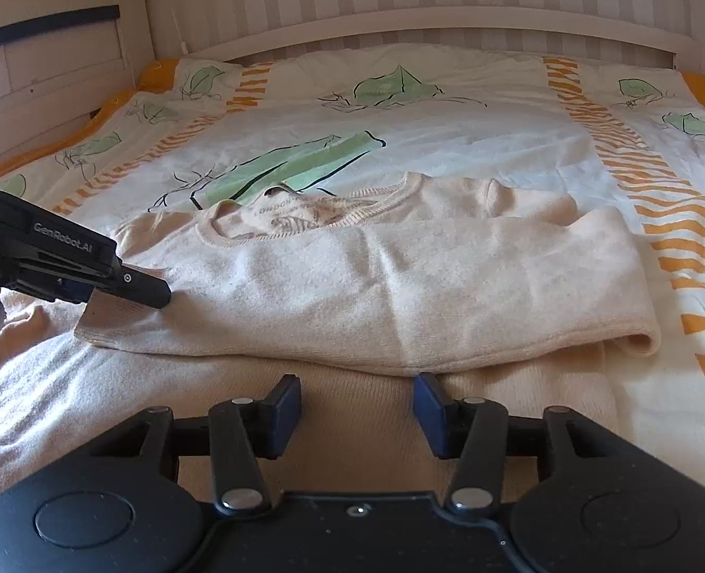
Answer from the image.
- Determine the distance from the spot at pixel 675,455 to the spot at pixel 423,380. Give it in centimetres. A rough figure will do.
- Approx. 10 centimetres
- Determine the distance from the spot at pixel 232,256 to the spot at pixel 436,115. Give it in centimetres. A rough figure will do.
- Approx. 48 centimetres
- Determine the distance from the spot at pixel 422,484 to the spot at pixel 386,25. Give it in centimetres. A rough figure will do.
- Approx. 120 centimetres
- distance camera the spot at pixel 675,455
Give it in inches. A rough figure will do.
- Approx. 4 inches
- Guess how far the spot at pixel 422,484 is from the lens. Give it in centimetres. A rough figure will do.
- Approx. 11 centimetres
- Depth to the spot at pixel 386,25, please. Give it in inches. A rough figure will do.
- Approx. 38 inches
